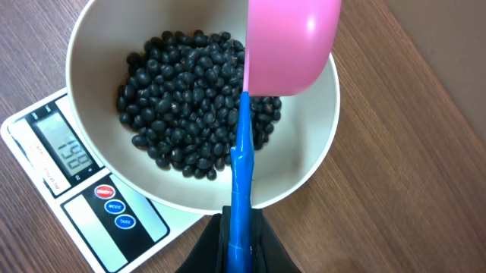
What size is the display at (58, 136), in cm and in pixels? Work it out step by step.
Physical size ≈ 5.0 cm
Opposite edges: (46, 117), (81, 170)
Size in pixels = sqrt((81 - 46)^2 + (170 - 117)^2) = 64 px
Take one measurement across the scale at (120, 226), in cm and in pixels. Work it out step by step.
Physical size ≈ 15.2 cm
Opposite edges: (42, 100), (155, 252)
Size in pixels = sqrt((155 - 42)^2 + (252 - 100)^2) = 189 px
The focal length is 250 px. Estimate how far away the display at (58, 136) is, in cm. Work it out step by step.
Depth = focal length * physical size / size in pixels = 250 * 5.0 / 64 = 19.5 cm
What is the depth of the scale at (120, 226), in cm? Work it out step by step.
Depth = focal length * physical size / size in pixels = 250 * 15.2 / 189 = 20.1 cm
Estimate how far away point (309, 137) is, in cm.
18.0
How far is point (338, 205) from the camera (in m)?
0.27
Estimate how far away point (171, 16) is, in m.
0.20
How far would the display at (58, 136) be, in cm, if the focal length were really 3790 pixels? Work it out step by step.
Depth = focal length * physical size / size in pixels = 3790 * 5.0 / 64 = 296.1 cm
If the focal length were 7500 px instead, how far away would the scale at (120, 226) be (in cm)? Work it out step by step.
Depth = focal length * physical size / size in pixels = 7500 * 15.2 / 189 = 603.2 cm
